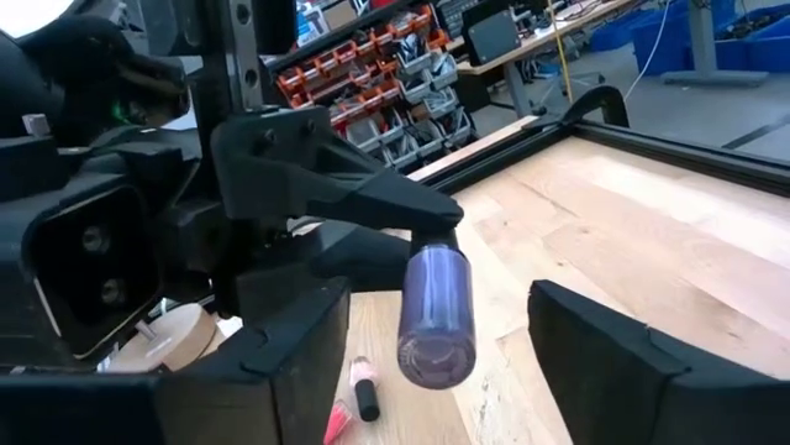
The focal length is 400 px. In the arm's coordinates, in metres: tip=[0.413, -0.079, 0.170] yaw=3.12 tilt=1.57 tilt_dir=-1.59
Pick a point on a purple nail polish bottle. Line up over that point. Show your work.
Purple nail polish bottle: at (437, 314)
Going straight down, the gripper lands at: (435, 292)
Gap right in the image: about 0.001 m
Gap up in the image: about -0.023 m
Image right, in the arm's axes = (cos(yaw), sin(yaw)) = (cos(3.12), sin(3.12)) = (-1.000, 0.022)
Image up, in the arm's axes = (-sin(yaw), cos(yaw)) = (-0.022, -1.000)
Move = gap right * image right + gap up * image up = 0.001 * (-1.000, 0.022) + (-0.023) * (-0.022, -1.000) = (0.000, 0.023) m
Target = tip + move = (0.413, -0.079) + (0.000, 0.023) = (0.413, -0.056) m
Length of the move = sqrt(0.000^2 + 0.023^2) = 0.023 m
Lined up before moving (within 0.02 m)? 0.023 >= 0.02, so no
